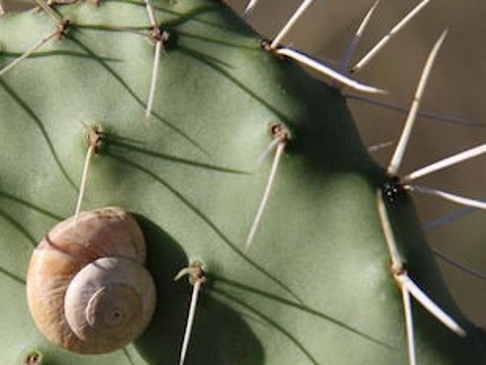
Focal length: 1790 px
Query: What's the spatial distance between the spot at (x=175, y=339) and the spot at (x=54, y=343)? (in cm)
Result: 1.5 cm
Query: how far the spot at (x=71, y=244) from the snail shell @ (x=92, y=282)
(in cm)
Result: 0.6 cm
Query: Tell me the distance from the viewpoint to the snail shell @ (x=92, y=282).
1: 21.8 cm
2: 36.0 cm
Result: 1
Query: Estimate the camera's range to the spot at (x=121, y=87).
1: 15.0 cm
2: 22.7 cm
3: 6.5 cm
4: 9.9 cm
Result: 2
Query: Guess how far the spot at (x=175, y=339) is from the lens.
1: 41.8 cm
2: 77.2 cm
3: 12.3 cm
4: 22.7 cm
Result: 4
